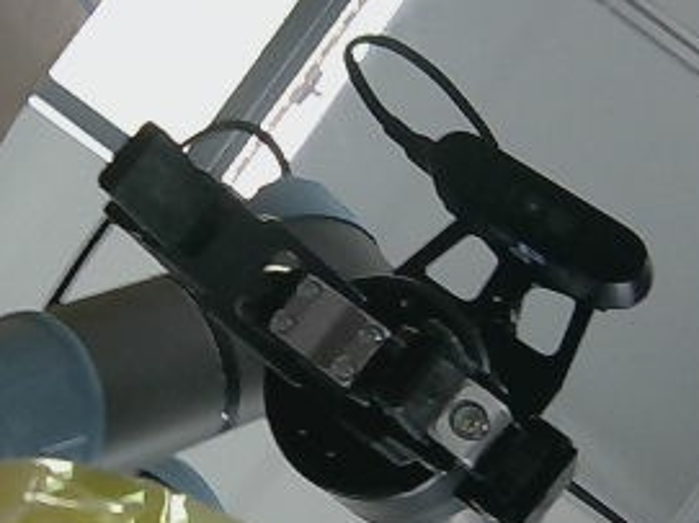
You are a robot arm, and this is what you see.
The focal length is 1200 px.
Which sits closer to the camera, the surface at column 447, row 343 or the surface at column 615, row 6, in this frame?
surface at column 447, row 343

How far is the surface at column 228, row 377 away from the surface at column 406, row 343 (cm)? No need to be exact. Digits only.
22

Which has the larger distance to the camera, the surface at column 228, row 377 or the surface at column 563, row 276?
surface at column 228, row 377

Work out how far the surface at column 65, row 374 is from the camera's viewpoint. I need it in cm. No need to be exact. Digits only.
47

Depth comparison between the surface at column 145, row 503 and the surface at column 406, row 343: which is farther?
surface at column 406, row 343

